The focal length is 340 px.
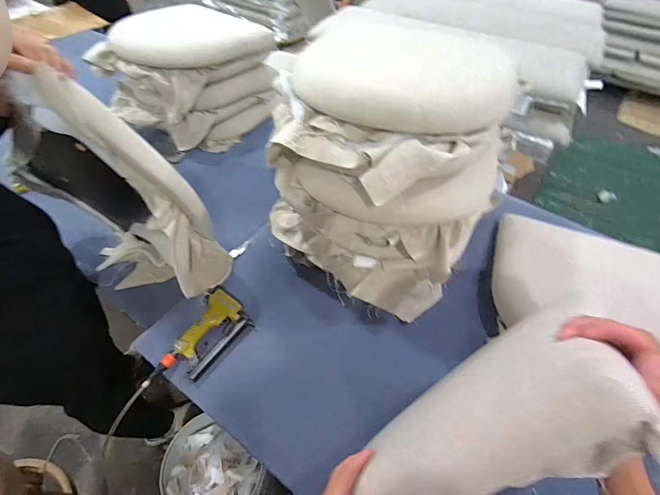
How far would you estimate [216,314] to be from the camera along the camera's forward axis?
830 millimetres

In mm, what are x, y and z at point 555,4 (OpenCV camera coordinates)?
(1097, -1184, 1659)

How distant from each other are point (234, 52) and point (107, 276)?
2.767 feet

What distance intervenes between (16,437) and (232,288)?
1.411 metres

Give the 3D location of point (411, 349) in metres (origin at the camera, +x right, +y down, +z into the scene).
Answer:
(0.188, 0.237, 0.791)

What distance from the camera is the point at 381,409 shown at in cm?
74.3

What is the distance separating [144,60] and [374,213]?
0.933 meters

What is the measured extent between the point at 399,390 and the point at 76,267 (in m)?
0.911

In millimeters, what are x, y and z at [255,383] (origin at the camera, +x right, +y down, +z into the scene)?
(-174, 318, 799)

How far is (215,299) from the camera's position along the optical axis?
839mm

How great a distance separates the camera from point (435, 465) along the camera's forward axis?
1.018ft

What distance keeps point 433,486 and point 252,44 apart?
4.498ft

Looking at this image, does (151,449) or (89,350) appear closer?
(89,350)

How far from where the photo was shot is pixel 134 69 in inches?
41.87

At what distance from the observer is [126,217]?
3.087ft

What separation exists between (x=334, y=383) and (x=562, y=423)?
1.924ft

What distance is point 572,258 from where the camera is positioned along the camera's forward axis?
879 millimetres

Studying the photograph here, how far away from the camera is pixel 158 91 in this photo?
42.98 inches

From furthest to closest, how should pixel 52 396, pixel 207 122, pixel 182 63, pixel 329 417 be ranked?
pixel 207 122
pixel 182 63
pixel 52 396
pixel 329 417

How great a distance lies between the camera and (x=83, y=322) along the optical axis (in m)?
0.986

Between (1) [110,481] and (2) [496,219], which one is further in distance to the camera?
(1) [110,481]

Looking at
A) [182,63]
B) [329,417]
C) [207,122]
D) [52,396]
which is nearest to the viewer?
[329,417]
